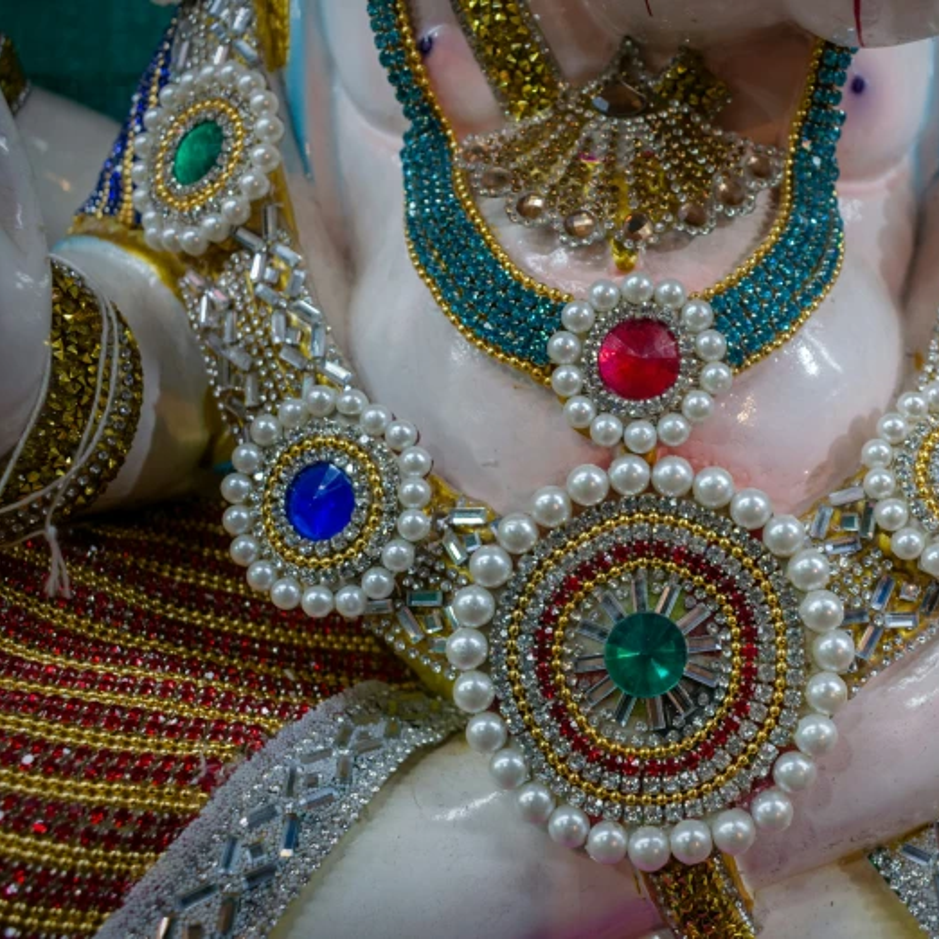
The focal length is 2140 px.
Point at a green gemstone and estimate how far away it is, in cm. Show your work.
Location: (646, 655)
Endpoints: (643, 697), (648, 614)
Span in the image = √((648 − 643)² + (697 − 614)²) = 83 px
True span ≈ 1.7 cm
Distance = focal length × true span ÷ span in the image = 2140 × 1.7 ÷ 83 = 43.8 cm
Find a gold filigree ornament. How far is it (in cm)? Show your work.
Location: (626, 159)
Endpoints: (461, 169), (781, 152)
Span in the image = √((781 − 461)² + (169 − 152)²) = 320 px
True span ≈ 7.1 cm
Distance = focal length × true span ÷ span in the image = 2140 × 7.1 ÷ 320 = 47.5 cm
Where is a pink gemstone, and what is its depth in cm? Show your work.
Location: (639, 360)
Endpoints: (601, 375), (677, 344)
Span in the image = √((677 − 601)² + (375 − 344)²) = 82 px
True span ≈ 1.7 cm
Distance = focal length × true span ÷ span in the image = 2140 × 1.7 ÷ 82 = 44.4 cm
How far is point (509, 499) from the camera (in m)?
0.464
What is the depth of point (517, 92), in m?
0.473
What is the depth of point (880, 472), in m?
0.458
